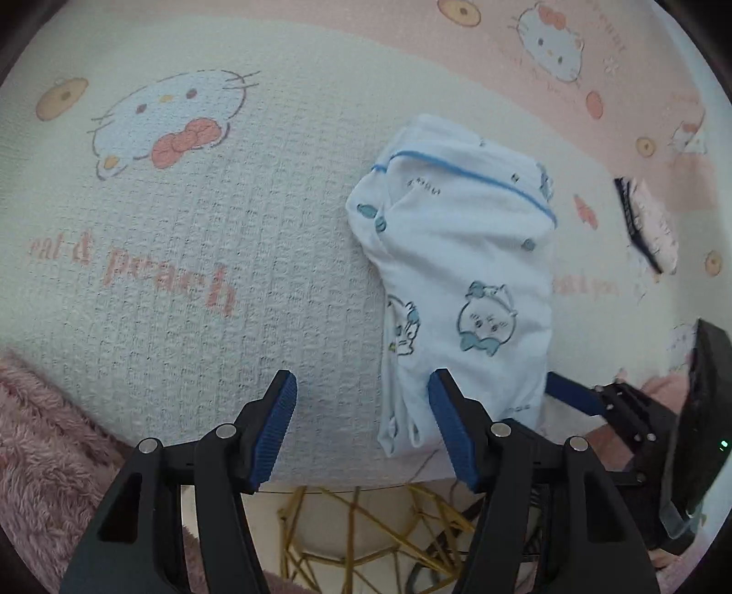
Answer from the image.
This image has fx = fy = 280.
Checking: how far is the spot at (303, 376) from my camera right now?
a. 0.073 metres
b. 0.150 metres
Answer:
b
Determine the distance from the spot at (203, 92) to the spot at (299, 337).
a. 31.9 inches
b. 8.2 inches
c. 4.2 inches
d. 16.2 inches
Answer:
b
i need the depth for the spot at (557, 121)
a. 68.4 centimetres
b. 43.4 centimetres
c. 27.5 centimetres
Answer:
c
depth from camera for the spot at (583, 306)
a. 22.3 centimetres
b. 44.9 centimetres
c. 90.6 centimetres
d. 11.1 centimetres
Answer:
a
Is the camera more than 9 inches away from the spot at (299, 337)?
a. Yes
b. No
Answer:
b
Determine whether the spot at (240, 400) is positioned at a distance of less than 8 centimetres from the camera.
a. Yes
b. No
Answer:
b
